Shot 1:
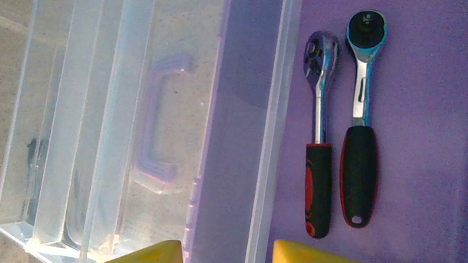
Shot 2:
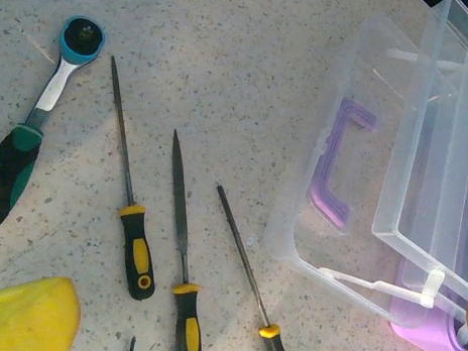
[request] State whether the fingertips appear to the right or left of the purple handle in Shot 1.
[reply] Right.
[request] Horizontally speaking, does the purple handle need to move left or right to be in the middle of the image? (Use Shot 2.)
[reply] Left.
